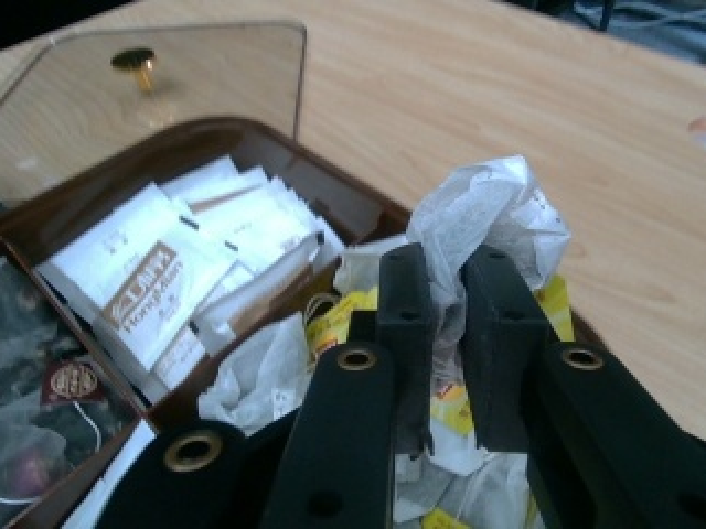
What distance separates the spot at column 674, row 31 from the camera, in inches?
62 inches.
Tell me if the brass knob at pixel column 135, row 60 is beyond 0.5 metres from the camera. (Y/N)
N.
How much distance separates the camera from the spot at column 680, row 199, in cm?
28 centimetres.
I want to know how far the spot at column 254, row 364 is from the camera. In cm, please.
18 centimetres.
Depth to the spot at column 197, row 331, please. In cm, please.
20 centimetres.
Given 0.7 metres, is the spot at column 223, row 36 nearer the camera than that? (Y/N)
Y.
